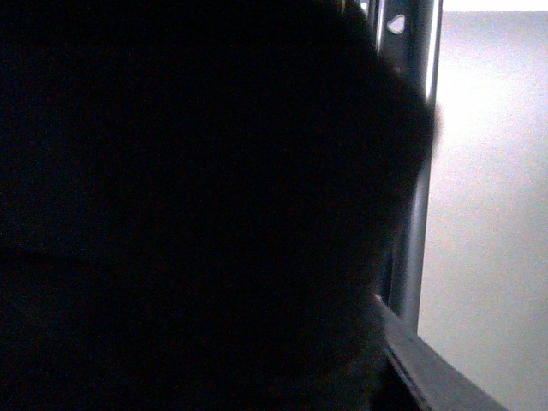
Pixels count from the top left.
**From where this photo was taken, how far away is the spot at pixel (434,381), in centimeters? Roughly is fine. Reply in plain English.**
Measured from the camera, the spot at pixel (434,381) is 6 centimeters away.

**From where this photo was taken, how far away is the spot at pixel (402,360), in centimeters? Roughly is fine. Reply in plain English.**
Measured from the camera, the spot at pixel (402,360) is 7 centimeters away.

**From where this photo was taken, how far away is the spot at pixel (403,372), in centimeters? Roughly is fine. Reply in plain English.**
Measured from the camera, the spot at pixel (403,372) is 7 centimeters away.

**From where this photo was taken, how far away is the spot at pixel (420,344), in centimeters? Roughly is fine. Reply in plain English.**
Measured from the camera, the spot at pixel (420,344) is 7 centimeters away.

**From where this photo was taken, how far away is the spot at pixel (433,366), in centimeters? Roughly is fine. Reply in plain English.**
Measured from the camera, the spot at pixel (433,366) is 7 centimeters away.

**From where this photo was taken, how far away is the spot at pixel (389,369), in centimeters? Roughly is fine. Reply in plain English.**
Measured from the camera, the spot at pixel (389,369) is 7 centimeters away.

